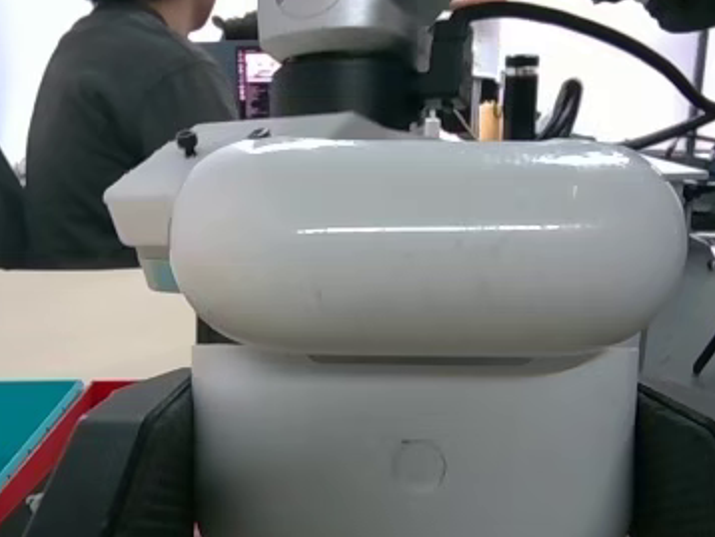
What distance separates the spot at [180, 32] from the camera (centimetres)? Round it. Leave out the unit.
99
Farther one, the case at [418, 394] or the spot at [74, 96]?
spot at [74, 96]
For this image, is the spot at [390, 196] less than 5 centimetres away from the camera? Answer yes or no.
No.
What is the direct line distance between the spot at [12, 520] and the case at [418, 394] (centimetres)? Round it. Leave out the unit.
4
